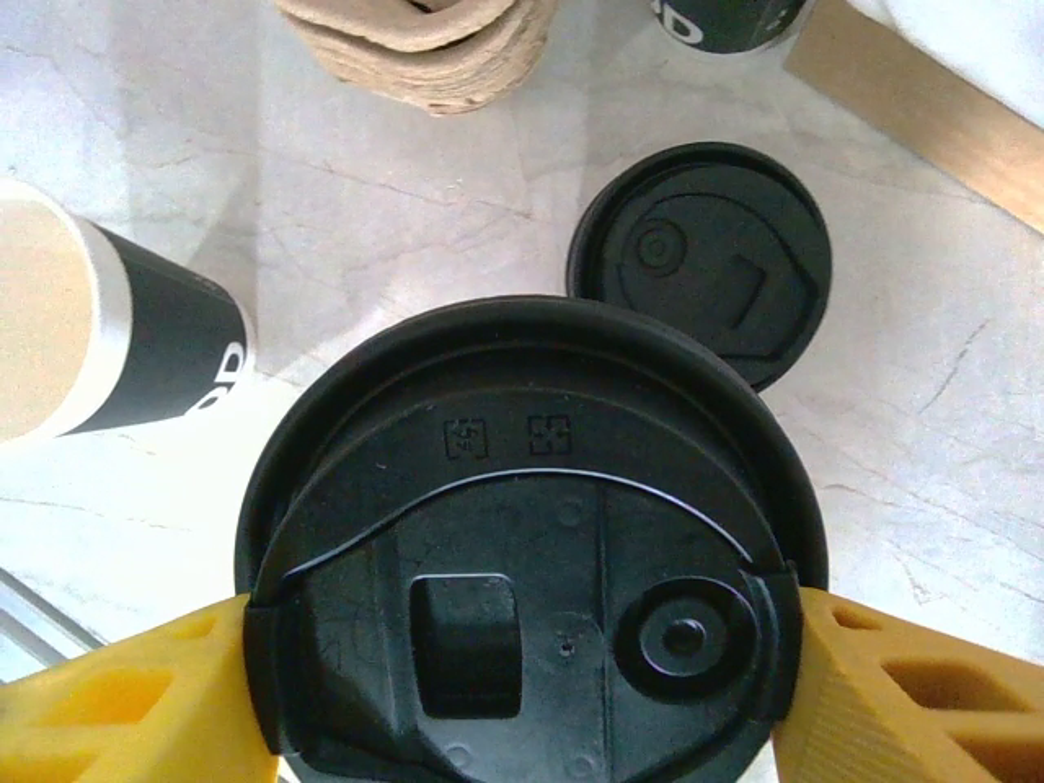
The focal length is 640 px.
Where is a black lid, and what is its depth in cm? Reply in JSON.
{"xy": [705, 240], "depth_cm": 19.8}
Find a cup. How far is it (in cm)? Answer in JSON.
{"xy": [708, 25], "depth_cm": 24.2}
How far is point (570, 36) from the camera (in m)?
0.28
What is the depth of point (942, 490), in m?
0.26
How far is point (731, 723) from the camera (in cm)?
8.3
